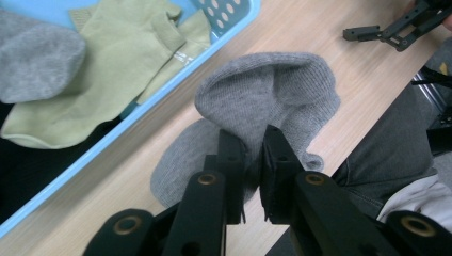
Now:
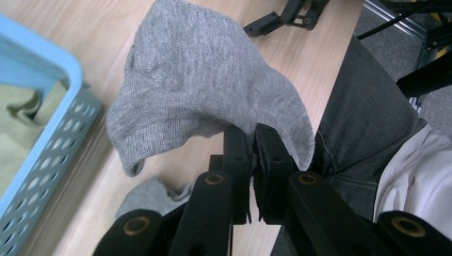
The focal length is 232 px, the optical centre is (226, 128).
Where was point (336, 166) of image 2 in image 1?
[349, 180]
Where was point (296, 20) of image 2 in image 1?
[392, 39]
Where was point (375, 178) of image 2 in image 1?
[382, 200]
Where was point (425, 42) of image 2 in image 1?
[442, 114]
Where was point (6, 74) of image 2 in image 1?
out of view
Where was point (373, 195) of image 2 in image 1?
[377, 213]
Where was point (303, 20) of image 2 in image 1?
[400, 41]
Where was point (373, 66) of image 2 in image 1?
[415, 107]
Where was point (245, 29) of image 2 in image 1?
[347, 31]
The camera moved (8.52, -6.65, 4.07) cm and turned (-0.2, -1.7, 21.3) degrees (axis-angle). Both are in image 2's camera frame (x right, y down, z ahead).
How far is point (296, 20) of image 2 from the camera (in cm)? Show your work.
In image 1: (392, 39)
Lens distortion: small
Without the rotation = (392, 39) rotated by (0.2, 1.7, -21.3) degrees = (358, -20)
Shift in x = 358 - 296 = 62 px
Pixels from centre = 358 - 226 = 132 px
Depth = (focal length × move right - pixels from centre × move ahead) / shift = (232 × 8.52 - 132 × 4.07) / 62 = (1976.64 - 537.24) / 62 = 1439.4 / 62 = 23.2 cm
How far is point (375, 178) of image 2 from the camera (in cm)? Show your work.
In image 1: (382, 200)
Lens distortion: small
Without the rotation = (382, 200) rotated by (0.2, 1.7, -21.3) degrees = (408, 137)
Shift in y = 137 - 178 = -41 px
Pixels from centre = 137 - 128 = 9 px
Depth = (focal length × move down - pixels from centre × move ahead) / shift = (232 × (-6.65) - 9 × 4.07) / (-41) = (-1542.8 - 36.63) / (-41) = -1579.43 / (-41) = 38.5 cm
